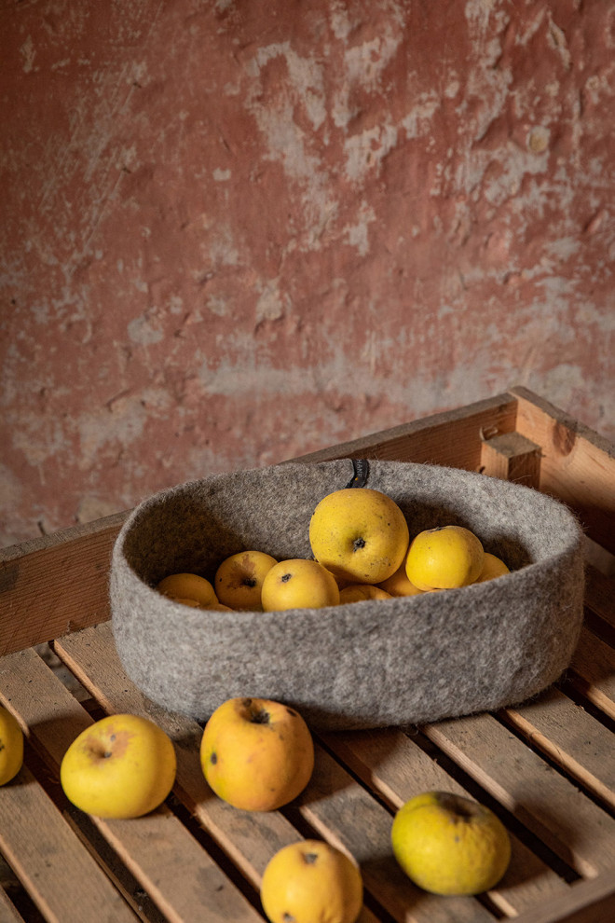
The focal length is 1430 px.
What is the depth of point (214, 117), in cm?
127.4
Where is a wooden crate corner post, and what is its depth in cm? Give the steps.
Location: (511, 458)
Edges: (481, 444), (539, 473)
Size in pixels = √((539 − 481)² + (473 − 444)²) = 65 px
Real size ≈ 5.5 cm
Depth = focal length × real size ÷ size in pixels = 1430 × 5.5 ÷ 65 = 121.0 cm
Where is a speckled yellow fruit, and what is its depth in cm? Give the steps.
Location: (450, 844)
Edges: (393, 820), (507, 867)
Size in pixels = √((507 − 393)² + (867 − 820)²) = 123 px
Real size ≈ 7.0 cm
Depth = focal length × real size ÷ size in pixels = 1430 × 7.0 ÷ 123 = 81.4 cm
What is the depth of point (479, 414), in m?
1.20
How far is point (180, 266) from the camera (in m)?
1.34
